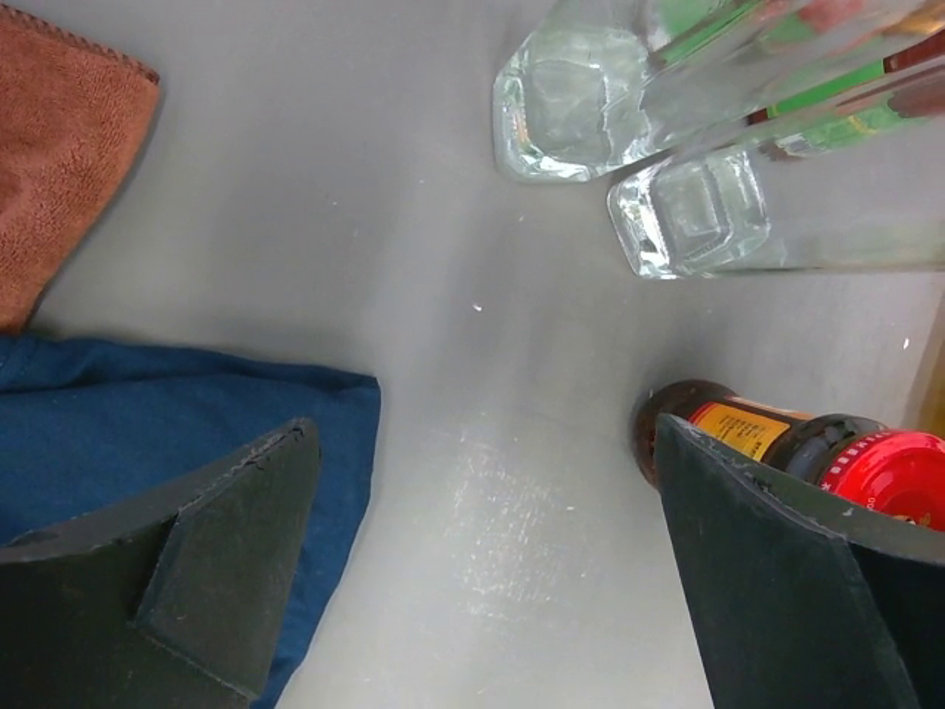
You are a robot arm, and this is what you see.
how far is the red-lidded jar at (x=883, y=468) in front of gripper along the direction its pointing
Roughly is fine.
about 13mm
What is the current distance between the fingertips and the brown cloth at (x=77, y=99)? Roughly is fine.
about 204mm
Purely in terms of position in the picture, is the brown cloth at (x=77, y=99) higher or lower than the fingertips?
higher
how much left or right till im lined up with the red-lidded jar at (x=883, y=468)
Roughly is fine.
132mm right
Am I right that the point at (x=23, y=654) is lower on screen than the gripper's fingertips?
yes
